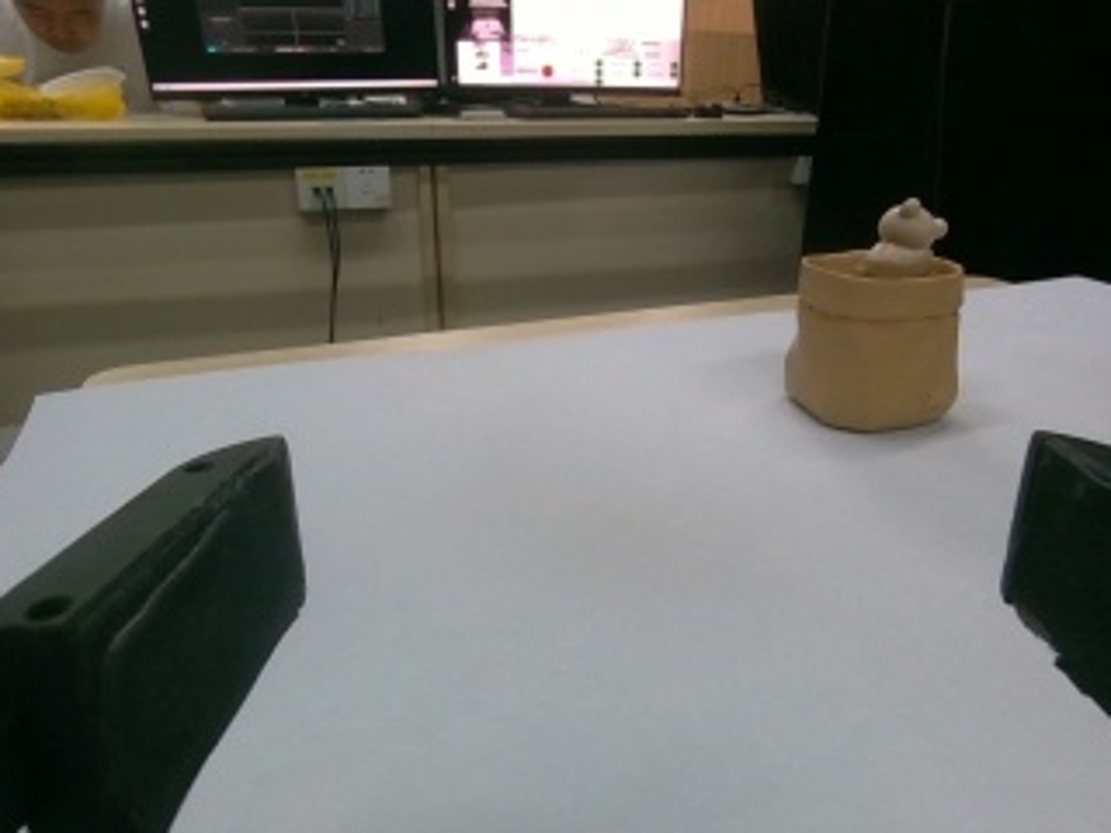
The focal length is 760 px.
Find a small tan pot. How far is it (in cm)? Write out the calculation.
Pixel: (876, 352)
Endpoints: (801, 336), (957, 346)
Size in pixels = sqrt((957 - 801)**2 + (346 - 336)**2) = 156 px
True size ~ 7.4 cm
Depth = focal length * true size / size in pixels = 760 * 7.4 / 156 = 36.1 cm
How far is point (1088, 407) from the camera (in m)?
0.410
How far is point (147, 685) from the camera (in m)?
0.062
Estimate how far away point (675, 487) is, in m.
0.327
